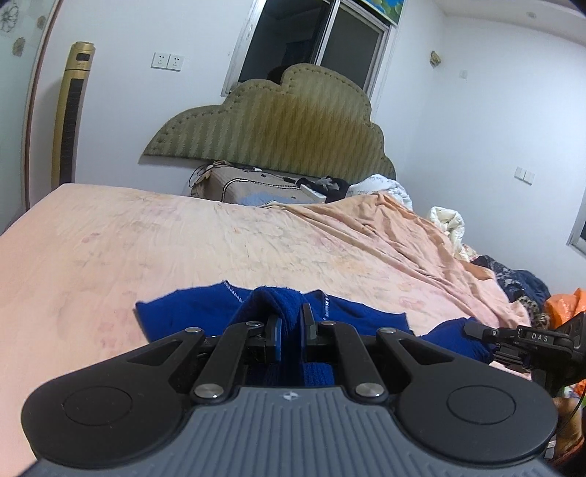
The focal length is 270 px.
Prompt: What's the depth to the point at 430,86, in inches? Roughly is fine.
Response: 84

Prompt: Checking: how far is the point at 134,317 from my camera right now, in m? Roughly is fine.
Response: 0.33

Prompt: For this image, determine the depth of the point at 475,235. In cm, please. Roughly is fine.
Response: 190

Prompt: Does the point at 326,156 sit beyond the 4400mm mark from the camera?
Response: nope

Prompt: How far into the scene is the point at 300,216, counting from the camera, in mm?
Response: 919

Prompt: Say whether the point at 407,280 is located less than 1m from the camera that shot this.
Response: yep

